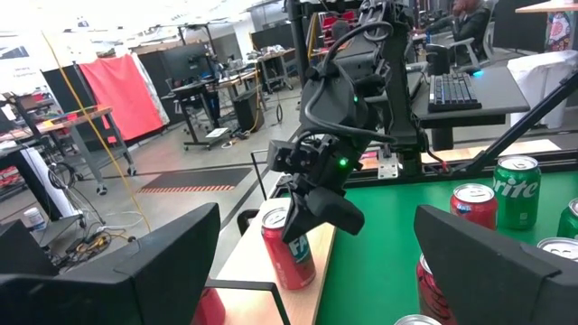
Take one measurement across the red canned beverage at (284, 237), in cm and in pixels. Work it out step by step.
True size ≈ 13.1 cm
Edges: (274, 209), (303, 287)
Size in the image = √((303 − 274)² + (287 − 209)²) = 83 px
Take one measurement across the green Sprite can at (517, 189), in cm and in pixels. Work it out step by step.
True size ≈ 13.1 cm
Edges: (517, 155), (517, 228)
Size in the image = 228 − 155 = 73 px
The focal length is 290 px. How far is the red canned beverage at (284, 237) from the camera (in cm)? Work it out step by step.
Distance from the camera = focal length × true size / size in the image = 290 × 13.1 / 83 = 45.8 cm
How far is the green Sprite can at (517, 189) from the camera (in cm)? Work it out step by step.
Distance from the camera = focal length × true size / size in the image = 290 × 13.1 / 73 = 52.0 cm
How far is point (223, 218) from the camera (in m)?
2.488
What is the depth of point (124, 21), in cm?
498.2
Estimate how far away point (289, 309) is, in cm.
43.2
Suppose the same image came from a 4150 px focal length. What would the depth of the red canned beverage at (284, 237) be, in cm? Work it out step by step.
Distance from the camera = focal length × true size / size in the image = 4150 × 13.1 / 83 = 655.0 cm
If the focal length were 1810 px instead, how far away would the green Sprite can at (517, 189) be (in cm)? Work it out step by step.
Distance from the camera = focal length × true size / size in the image = 1810 × 13.1 / 73 = 324.8 cm
